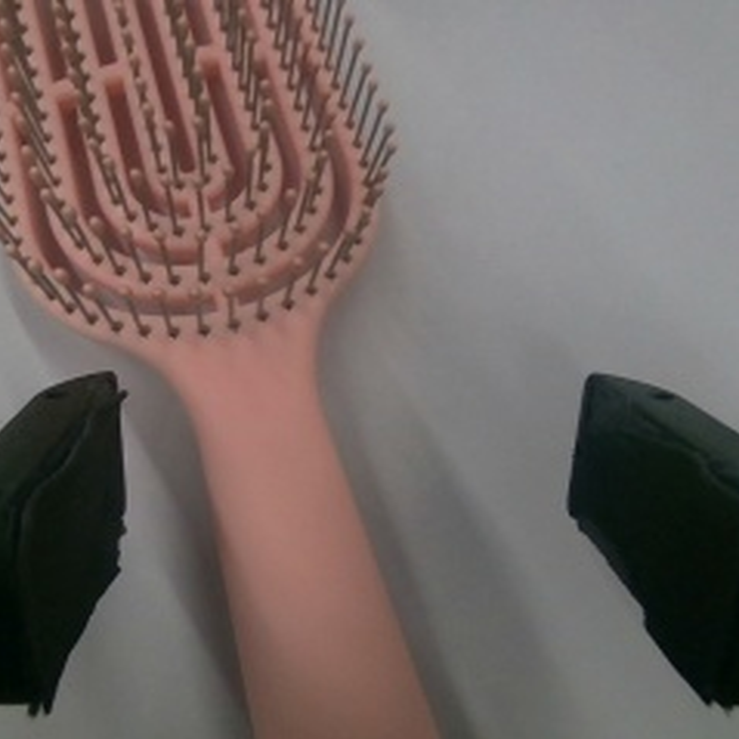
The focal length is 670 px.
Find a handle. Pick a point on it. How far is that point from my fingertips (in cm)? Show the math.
Where the fingertips would meet: at (342, 410), depth ≈ 11.2 cm
Handle: at (332, 687), depth ≈ 9.4 cm
Forward = object depth - fingertip depth = 9.4 - 11.2 = -1.8 cm
Right of the fingertips ≈ -0.3 cm
Down from the fingertips ≈ 3.8 cm
Total distance = √(forward² + right² + down²) = √((-1.8)² + (-0.3)² + 3.8²) = 4.2 cm
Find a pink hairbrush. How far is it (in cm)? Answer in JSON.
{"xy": [177, 146], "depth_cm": 10.2}
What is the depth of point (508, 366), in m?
0.13
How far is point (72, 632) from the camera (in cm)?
7.3
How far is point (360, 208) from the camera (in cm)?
10.9
